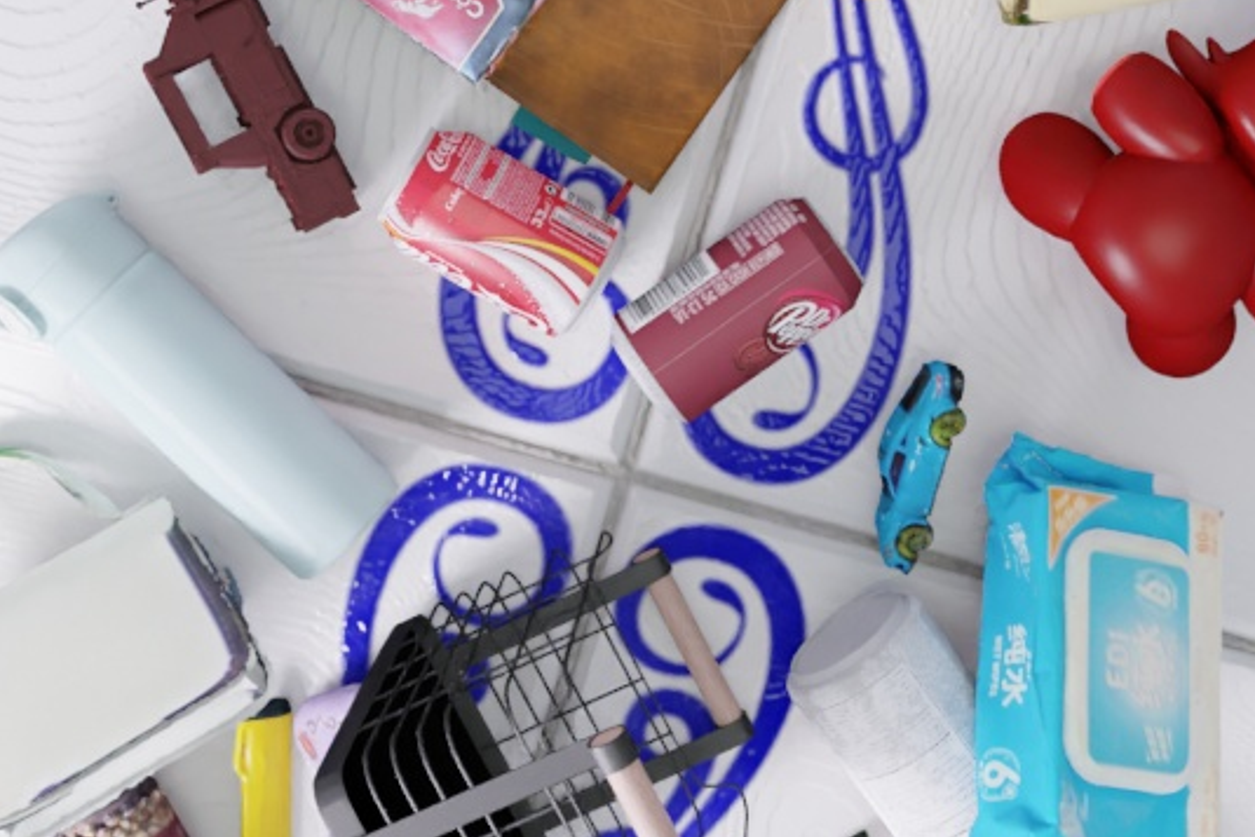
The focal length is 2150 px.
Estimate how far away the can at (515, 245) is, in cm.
100.3
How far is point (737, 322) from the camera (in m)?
0.987
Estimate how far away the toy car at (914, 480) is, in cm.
104.6
